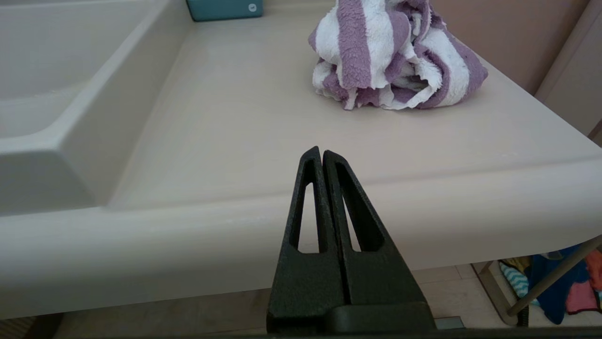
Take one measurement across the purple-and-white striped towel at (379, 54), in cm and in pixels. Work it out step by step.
Actual size ≈ 13.7 cm
Edges: (318, 54), (475, 54)
Apparent size = 475 - 318 = 157 px
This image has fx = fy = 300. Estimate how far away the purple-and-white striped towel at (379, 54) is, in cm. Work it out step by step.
Depth = focal length * actual size / apparent size = 300 * 13.7 / 157 = 26.2 cm
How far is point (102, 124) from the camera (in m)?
0.21
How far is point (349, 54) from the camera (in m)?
0.23
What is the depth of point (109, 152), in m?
0.21
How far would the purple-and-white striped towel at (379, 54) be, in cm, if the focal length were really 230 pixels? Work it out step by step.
Depth = focal length * actual size / apparent size = 230 * 13.7 / 157 = 20.1 cm
